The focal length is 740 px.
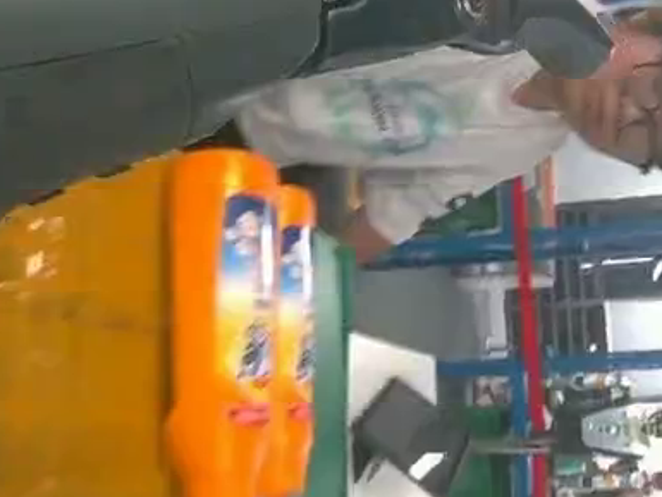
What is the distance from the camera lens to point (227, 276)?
523 mm

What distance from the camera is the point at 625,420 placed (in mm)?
3429

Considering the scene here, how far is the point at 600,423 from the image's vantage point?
11.385 feet

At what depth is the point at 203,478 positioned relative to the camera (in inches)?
20.30
